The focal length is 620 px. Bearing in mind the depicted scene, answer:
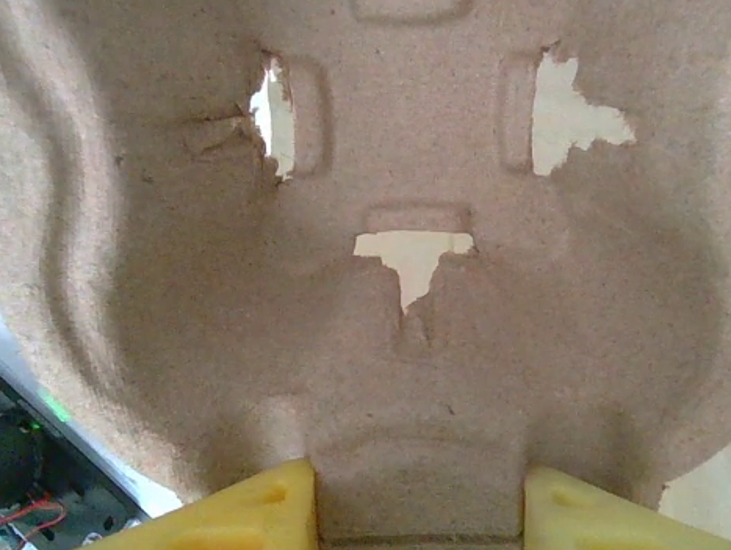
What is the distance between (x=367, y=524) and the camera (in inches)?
3.35

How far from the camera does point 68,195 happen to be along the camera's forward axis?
76 mm

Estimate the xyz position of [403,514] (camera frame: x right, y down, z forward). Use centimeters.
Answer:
(0.5, 3.3, 8.5)

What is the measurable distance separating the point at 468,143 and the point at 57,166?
0.214ft

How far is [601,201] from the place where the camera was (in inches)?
3.81

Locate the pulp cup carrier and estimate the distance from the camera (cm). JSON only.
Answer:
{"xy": [417, 137], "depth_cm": 10.9}

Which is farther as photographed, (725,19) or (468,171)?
(468,171)

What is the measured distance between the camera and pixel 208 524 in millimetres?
74

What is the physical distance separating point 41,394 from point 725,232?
0.49 m

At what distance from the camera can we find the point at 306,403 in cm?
9.0

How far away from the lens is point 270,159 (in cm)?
10.8

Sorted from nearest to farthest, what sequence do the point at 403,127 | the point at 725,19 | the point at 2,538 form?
1. the point at 725,19
2. the point at 403,127
3. the point at 2,538

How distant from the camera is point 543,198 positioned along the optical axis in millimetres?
108

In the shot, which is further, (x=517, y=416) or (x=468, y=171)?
(x=468, y=171)

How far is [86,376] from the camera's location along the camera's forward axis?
83 millimetres

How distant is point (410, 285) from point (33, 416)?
0.44 m

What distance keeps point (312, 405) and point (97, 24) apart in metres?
0.06

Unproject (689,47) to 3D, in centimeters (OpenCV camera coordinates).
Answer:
(4.0, -2.8, 7.3)
